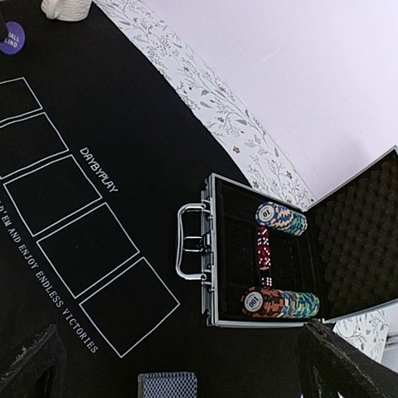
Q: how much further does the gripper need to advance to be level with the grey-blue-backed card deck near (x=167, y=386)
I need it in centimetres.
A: roughly 7.2 centimeters
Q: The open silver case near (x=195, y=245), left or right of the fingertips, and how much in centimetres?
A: 2.2 centimeters right
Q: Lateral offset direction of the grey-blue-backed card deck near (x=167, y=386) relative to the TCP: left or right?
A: left
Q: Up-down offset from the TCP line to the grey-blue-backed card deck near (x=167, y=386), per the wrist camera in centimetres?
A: 18.1 centimeters down
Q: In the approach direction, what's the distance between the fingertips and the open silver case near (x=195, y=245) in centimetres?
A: roughly 23.4 centimeters
